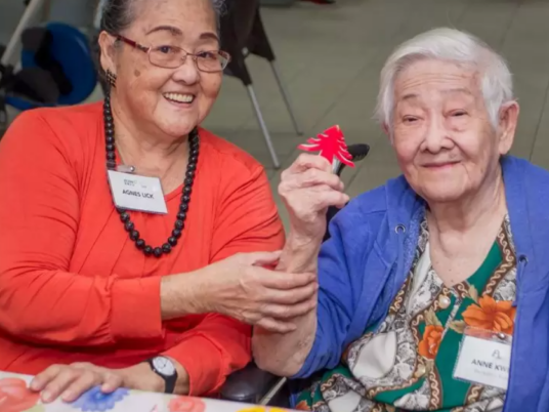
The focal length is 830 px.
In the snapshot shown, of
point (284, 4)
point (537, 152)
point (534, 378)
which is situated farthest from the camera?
point (284, 4)

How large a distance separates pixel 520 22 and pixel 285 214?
5.06 metres

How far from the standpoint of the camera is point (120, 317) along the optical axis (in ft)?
5.13

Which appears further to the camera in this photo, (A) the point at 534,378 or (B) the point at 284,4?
(B) the point at 284,4

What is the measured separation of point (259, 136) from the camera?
16.2 ft

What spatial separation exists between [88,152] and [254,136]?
323 cm

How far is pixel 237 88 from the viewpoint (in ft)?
19.6

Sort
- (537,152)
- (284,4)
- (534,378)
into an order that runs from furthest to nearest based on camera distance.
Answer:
(284,4) → (537,152) → (534,378)

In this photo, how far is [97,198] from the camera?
5.62 ft

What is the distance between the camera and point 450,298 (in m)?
1.59

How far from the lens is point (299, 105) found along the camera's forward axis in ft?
18.1

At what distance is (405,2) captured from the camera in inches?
353

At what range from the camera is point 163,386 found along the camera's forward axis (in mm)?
1551

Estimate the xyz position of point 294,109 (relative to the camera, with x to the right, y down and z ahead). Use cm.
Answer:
(13, -63, 540)

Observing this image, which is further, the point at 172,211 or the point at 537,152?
the point at 537,152

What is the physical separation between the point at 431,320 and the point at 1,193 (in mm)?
871

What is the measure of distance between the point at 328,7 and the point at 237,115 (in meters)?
3.88

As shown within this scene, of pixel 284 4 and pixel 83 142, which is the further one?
pixel 284 4

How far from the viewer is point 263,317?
1.54m

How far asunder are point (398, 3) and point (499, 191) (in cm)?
763

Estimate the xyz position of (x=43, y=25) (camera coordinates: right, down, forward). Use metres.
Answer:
(-1.27, -0.99, 4.55)

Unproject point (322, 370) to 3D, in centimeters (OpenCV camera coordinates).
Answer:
(10, 34, 170)

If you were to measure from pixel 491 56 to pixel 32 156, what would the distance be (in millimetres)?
930
